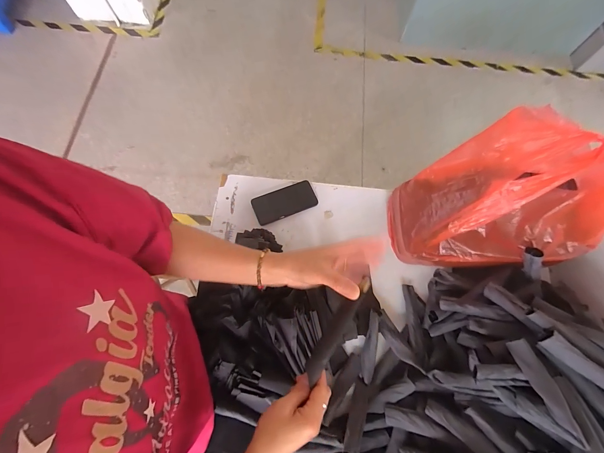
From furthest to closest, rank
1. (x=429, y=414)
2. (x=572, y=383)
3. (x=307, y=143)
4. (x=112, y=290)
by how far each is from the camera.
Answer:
(x=307, y=143) > (x=429, y=414) > (x=572, y=383) > (x=112, y=290)

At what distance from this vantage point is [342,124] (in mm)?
1737

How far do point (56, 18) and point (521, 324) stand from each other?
301.5cm

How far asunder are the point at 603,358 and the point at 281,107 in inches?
73.28

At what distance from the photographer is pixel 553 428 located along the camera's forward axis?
0.42 metres

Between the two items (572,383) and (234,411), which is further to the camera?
(234,411)

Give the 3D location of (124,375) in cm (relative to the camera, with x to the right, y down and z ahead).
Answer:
(-16.4, 13.8, 25.4)

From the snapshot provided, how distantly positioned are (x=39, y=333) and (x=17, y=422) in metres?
0.05

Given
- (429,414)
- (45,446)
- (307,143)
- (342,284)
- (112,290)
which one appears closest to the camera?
(45,446)

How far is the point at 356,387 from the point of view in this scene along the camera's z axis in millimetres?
587

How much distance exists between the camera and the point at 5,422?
0.560 ft

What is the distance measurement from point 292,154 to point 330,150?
0.795 ft

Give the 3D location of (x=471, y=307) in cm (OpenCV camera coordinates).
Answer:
(34.7, 16.5, 56.2)

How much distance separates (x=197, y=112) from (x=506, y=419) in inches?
85.14

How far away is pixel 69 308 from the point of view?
221 millimetres

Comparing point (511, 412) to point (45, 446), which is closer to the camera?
point (45, 446)

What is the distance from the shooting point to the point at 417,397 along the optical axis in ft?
1.84

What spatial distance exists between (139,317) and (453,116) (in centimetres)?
199.2

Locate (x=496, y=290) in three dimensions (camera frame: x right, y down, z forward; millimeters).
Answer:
(394, 130, 557)

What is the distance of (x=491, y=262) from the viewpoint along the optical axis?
0.60 meters

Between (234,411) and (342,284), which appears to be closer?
(342,284)

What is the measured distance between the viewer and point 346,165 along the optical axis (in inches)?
67.55

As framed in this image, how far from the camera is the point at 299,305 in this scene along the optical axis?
0.55 m
